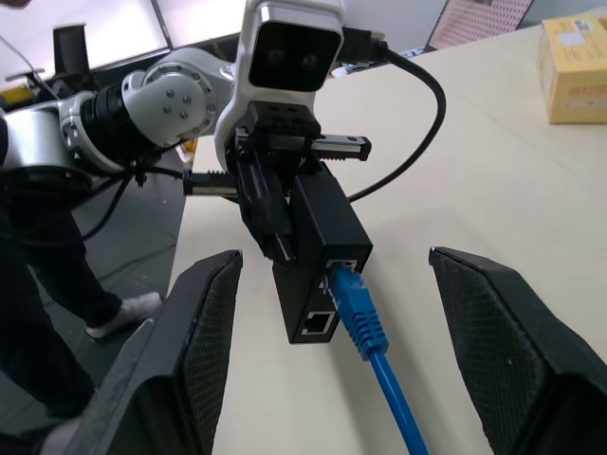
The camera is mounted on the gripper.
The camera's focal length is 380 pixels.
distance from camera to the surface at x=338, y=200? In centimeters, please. About 15.1 centimeters from the camera.
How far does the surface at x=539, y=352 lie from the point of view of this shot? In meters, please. The camera is 0.060 meters from the surface at x=539, y=352.
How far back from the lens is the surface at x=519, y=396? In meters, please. It's about 0.063 meters away.
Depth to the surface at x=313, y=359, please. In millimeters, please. Estimated at 251 millimeters.
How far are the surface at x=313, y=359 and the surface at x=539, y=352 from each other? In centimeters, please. My estimate is 20.5 centimeters.
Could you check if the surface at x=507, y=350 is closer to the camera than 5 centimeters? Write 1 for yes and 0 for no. 0
